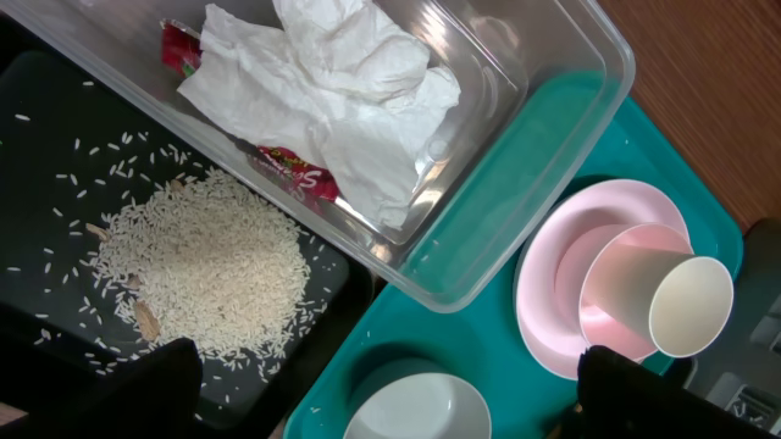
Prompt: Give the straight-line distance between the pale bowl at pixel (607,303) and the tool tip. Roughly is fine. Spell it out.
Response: Twenty-eight centimetres.

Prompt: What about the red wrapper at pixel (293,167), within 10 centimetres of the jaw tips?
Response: Nope.

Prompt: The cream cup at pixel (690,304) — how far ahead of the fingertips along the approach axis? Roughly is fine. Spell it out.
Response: Sixteen centimetres.

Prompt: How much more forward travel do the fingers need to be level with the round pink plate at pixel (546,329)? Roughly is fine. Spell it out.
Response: Twenty-one centimetres.

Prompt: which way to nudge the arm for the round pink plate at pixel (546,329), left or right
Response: Right.

